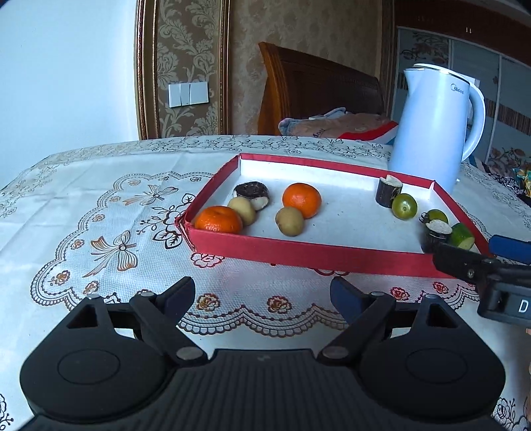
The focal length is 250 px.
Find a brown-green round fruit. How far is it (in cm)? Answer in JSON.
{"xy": [404, 204], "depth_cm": 26.6}
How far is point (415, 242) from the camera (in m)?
0.245
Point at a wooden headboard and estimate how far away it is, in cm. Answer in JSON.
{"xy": [305, 86], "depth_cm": 123.2}
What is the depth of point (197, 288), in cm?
18.8
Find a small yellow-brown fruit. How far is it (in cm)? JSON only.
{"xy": [288, 219], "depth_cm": 23.7}
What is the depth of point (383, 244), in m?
0.241
